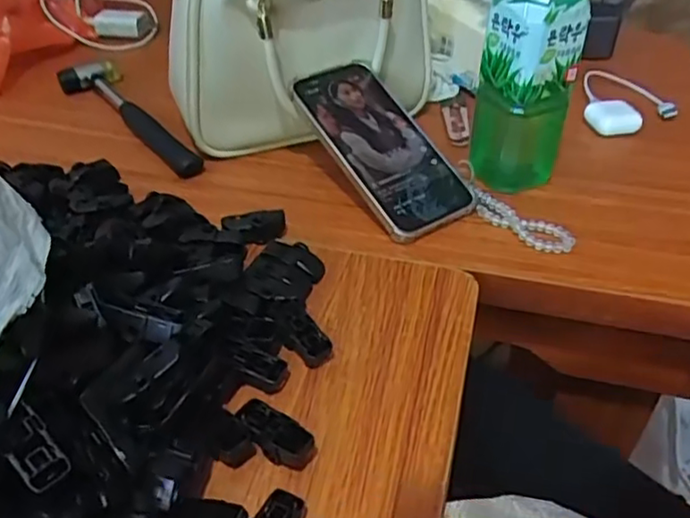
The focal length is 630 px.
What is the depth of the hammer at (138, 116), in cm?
61.6
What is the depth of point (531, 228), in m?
0.484
